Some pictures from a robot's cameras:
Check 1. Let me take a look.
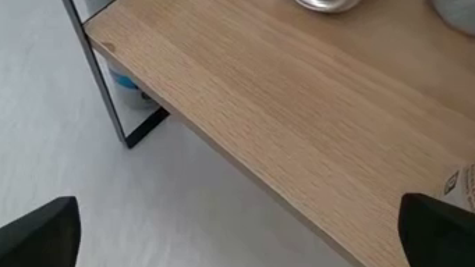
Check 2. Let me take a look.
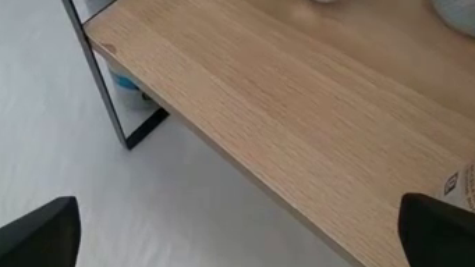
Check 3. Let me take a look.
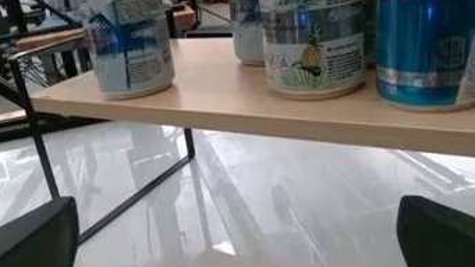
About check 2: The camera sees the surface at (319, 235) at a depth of 0.207 meters.
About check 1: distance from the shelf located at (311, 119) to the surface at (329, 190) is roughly 0.038 meters
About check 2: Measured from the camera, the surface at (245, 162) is 0.217 meters away.
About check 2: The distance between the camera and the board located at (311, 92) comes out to 0.237 meters.
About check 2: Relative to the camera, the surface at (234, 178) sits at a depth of 0.377 meters.
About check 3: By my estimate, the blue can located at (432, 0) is 0.203 meters from the camera.
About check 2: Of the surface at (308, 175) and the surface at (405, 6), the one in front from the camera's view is the surface at (308, 175).
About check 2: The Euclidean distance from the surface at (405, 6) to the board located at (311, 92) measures 0.083 meters.
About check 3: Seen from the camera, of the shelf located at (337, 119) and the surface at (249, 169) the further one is the surface at (249, 169).
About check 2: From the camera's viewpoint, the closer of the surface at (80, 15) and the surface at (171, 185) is the surface at (80, 15).
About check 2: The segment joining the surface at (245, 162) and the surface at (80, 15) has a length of 0.131 meters.
